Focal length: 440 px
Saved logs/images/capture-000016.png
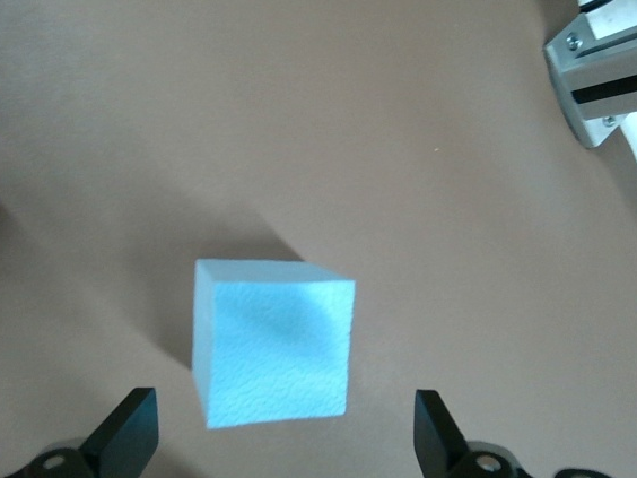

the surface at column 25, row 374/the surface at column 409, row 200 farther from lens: surface at column 409, row 200
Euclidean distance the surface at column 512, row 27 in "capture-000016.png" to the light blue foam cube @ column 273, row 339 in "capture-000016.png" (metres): 0.245
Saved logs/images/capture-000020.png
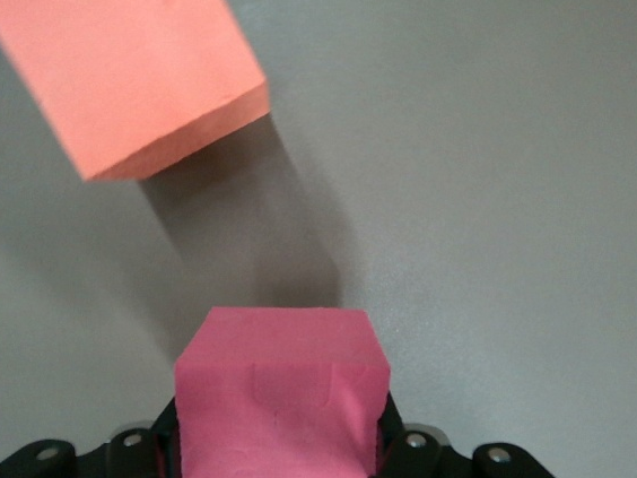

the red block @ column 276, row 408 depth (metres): 0.118
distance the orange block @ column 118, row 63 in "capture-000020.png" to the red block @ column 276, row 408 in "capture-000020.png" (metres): 0.105
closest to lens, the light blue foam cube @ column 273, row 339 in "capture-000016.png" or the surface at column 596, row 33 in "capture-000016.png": light blue foam cube @ column 273, row 339 in "capture-000016.png"
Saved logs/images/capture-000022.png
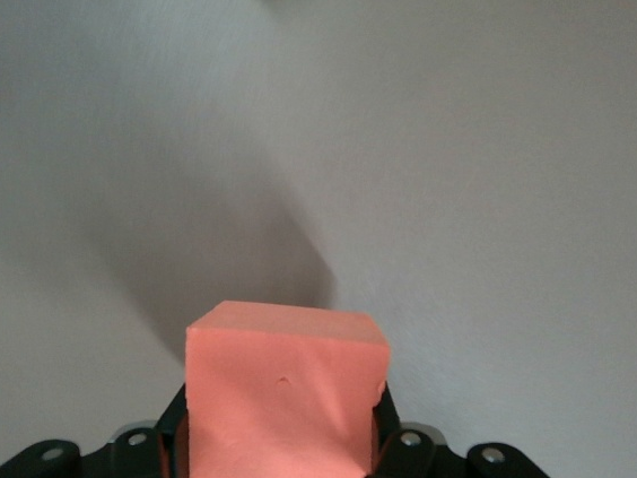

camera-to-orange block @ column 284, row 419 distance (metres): 0.124
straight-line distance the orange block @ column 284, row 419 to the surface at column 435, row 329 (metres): 0.121
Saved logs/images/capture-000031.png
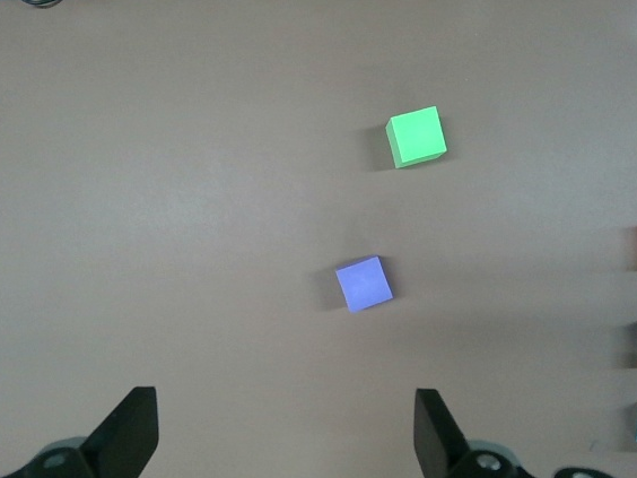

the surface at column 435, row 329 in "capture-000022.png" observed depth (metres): 0.223
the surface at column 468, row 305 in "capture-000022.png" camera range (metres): 0.223
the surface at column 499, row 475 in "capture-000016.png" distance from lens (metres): 0.099
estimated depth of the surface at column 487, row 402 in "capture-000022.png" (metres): 0.231
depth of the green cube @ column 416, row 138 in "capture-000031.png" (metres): 0.573
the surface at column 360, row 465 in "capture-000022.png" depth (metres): 0.128
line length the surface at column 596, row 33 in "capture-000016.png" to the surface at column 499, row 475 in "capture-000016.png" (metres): 0.302
